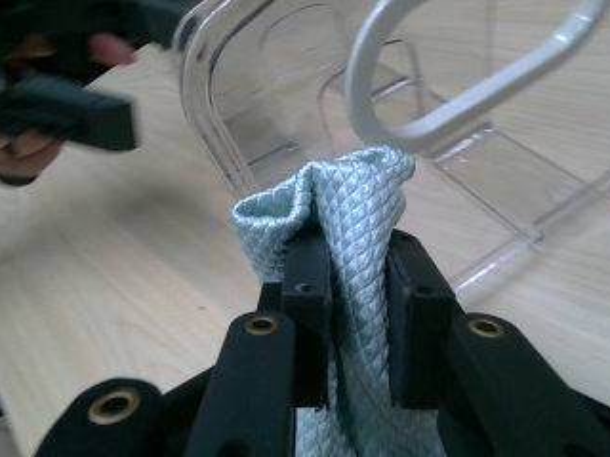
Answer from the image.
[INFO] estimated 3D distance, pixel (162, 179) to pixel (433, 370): 0.28 meters
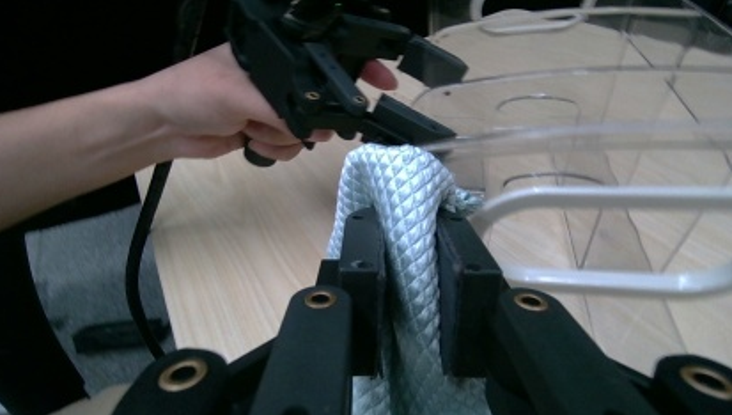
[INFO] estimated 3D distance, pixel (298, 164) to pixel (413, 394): 0.30 meters
